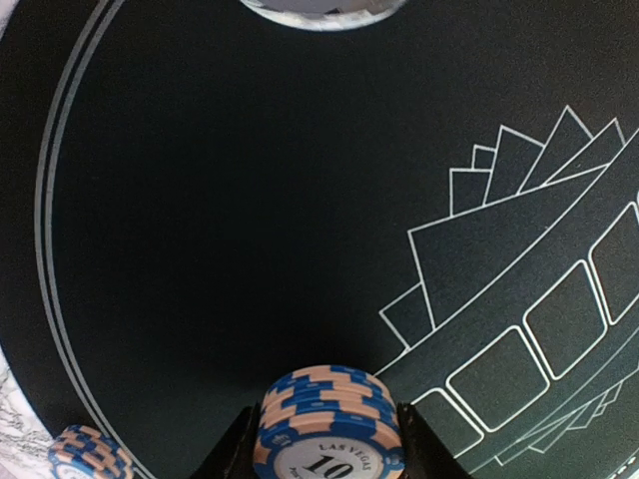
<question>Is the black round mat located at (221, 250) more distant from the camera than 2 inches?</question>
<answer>Yes.</answer>
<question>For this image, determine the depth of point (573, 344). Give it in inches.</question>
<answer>~4.3 inches.</answer>
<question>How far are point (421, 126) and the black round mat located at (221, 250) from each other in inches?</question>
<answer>~2.6 inches.</answer>
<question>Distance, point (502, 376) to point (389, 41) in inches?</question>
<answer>~4.7 inches.</answer>
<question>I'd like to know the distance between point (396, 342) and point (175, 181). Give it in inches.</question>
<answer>~3.2 inches.</answer>
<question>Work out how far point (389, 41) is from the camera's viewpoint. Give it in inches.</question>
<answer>~3.1 inches.</answer>
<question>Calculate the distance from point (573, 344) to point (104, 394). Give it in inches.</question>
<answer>~7.5 inches.</answer>
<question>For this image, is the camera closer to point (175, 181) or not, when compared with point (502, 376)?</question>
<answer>Yes.</answer>
